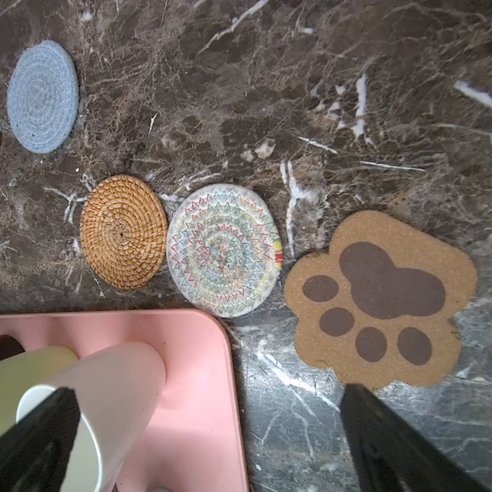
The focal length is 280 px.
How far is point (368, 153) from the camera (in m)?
0.197
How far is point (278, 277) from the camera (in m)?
0.228
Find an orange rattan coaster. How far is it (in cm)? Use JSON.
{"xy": [124, 219], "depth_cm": 27.4}
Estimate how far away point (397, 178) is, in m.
0.192
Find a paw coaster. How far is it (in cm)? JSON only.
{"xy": [375, 298], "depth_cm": 19.8}
